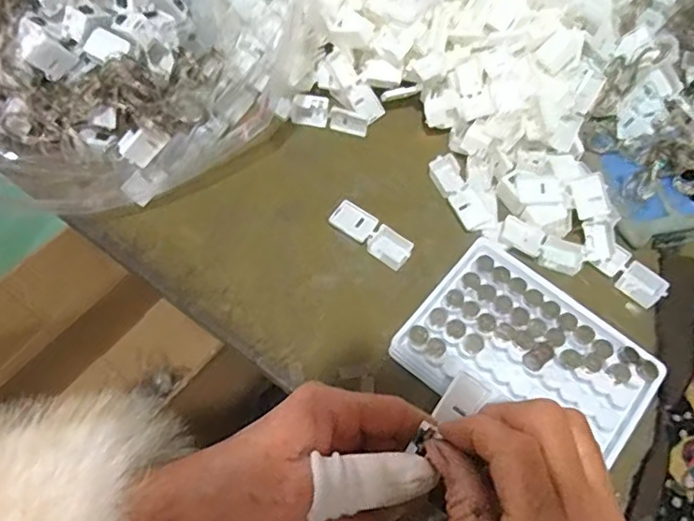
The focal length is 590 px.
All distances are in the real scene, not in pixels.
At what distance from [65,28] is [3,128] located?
0.245 feet

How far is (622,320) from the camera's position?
367mm

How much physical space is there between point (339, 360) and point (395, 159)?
0.491ft

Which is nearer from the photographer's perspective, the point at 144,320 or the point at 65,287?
the point at 65,287

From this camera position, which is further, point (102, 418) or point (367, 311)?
point (367, 311)

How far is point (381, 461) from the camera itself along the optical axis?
26.3cm

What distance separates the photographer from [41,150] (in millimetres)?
384

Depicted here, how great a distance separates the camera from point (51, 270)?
0.827 metres

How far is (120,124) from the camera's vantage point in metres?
0.376

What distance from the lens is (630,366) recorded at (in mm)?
334

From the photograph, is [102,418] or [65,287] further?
[65,287]

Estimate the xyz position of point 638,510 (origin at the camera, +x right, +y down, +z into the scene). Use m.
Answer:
(0.155, 0.132, 0.313)

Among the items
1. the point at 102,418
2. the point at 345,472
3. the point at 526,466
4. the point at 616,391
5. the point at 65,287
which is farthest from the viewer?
the point at 65,287

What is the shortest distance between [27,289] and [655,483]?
787mm

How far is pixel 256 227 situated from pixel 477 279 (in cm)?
14.3

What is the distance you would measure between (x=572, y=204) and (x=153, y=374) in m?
0.740

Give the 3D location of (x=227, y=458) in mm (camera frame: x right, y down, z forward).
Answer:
(-52, 86, 255)

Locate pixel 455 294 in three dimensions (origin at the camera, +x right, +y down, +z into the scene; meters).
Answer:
(0.064, 0.020, 0.347)

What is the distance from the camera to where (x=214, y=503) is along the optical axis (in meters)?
0.244

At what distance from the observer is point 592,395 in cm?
33.0

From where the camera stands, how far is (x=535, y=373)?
333 millimetres

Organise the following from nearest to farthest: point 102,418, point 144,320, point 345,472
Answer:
point 345,472 → point 102,418 → point 144,320

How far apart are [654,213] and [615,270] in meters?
0.053
